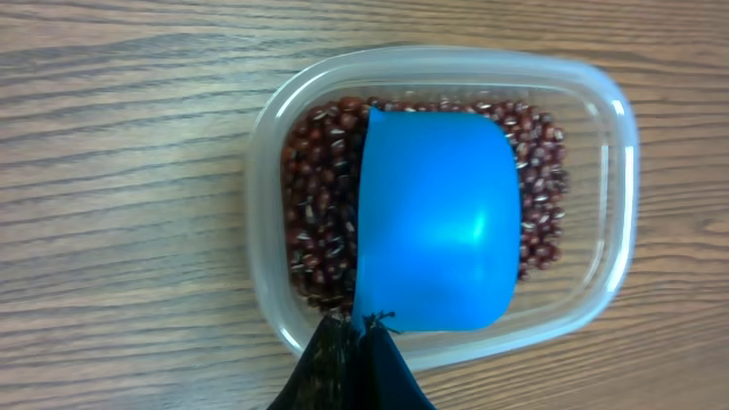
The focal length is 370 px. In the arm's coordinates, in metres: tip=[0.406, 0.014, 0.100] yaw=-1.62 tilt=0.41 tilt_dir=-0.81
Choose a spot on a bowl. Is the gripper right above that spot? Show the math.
Bowl: at (414, 73)
Going straight down, the gripper lands at: (319, 267)
Gap right in the image ≈ 0.057 m
Gap up in the image ≈ 0.089 m
Image right, in the arm's axes = (cos(yaw), sin(yaw)) = (cos(-1.62), sin(-1.62)) = (-0.049, -0.999)
Image up, in the arm's axes = (-sin(yaw), cos(yaw)) = (0.999, -0.049)
Move = gap right * image right + gap up * image up = 0.057 * (-0.049, -0.999) + 0.089 * (0.999, -0.049) = (0.086, -0.061) m
Goal = tip + move = (0.406, 0.014) + (0.086, -0.061) = (0.492, -0.047) m
Length of the move = sqrt(0.086^2 + (-0.061)^2) = 0.105 m
Lined up (within 0.02 m)? 0.105 >= 0.02, so no
